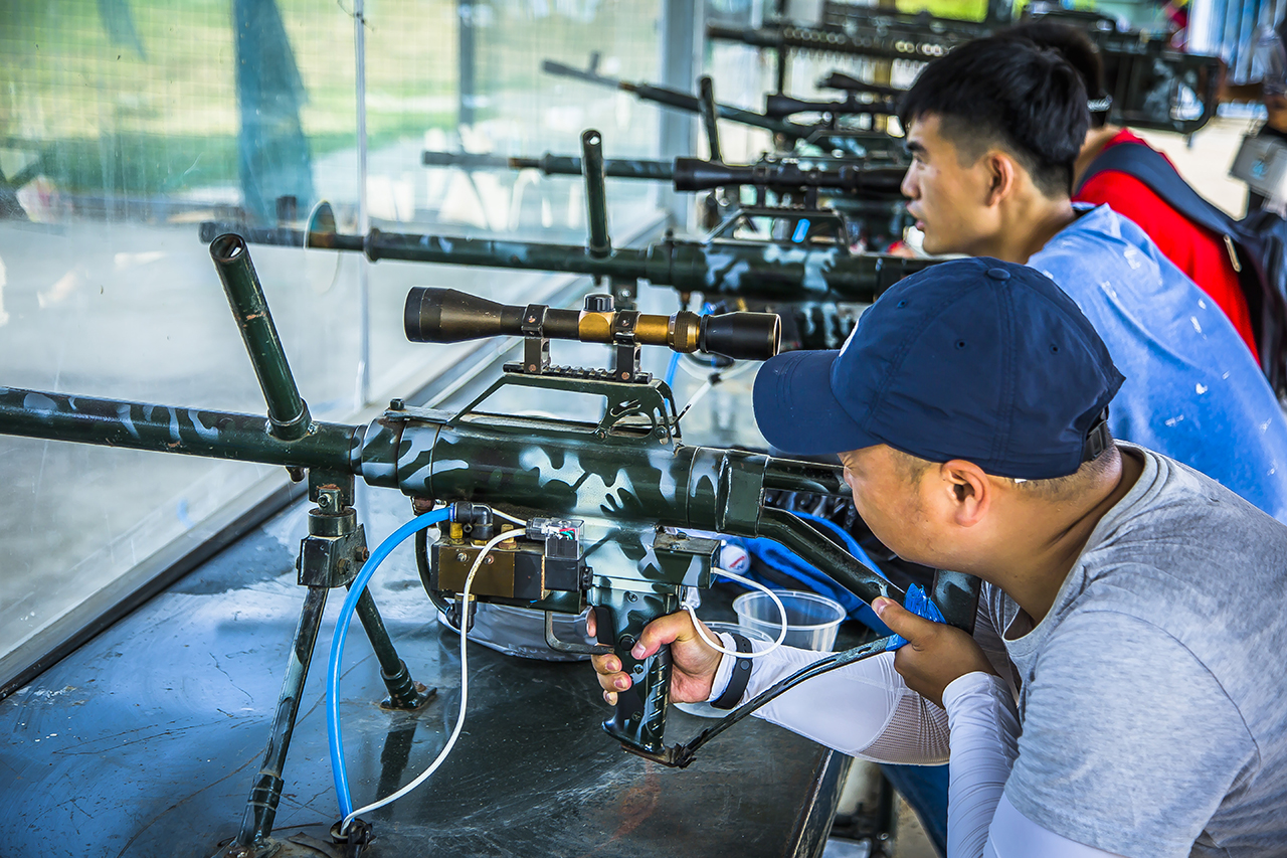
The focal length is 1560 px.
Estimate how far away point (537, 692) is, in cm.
137.4
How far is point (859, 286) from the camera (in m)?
1.781
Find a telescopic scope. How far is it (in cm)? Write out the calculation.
Pixel: (588, 325)
Opposite edges: (405, 312), (779, 338)
Apparent span = sqrt((779 - 405)^2 + (338 - 312)^2) = 375 px
True span ≈ 28.4 cm
Depth = focal length * true span / apparent span = 1560 * 28.4 / 375 = 118.1 cm
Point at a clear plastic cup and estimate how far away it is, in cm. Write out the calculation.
Pixel: (799, 618)
Opposite edges: (732, 607), (840, 627)
Apparent span = sqrt((840 - 732)^2 + (627 - 607)^2) = 110 px
True span ≈ 10.3 cm
Depth = focal length * true span / apparent span = 1560 * 10.3 / 110 = 146.1 cm
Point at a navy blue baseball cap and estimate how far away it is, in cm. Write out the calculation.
Pixel: (952, 376)
Opposite edges: (754, 394), (1112, 363)
Apparent span = sqrt((1112 - 754)^2 + (394 - 363)^2) = 359 px
True span ≈ 23.4 cm
Depth = focal length * true span / apparent span = 1560 * 23.4 / 359 = 101.7 cm
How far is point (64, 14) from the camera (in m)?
1.398
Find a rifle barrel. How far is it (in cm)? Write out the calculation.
Pixel: (644, 263)
Opposite edges: (201, 227), (932, 263)
Apparent span = sqrt((932 - 201)^2 + (263 - 227)^2) = 732 px
True span ≈ 85.2 cm
Depth = focal length * true span / apparent span = 1560 * 85.2 / 732 = 181.6 cm
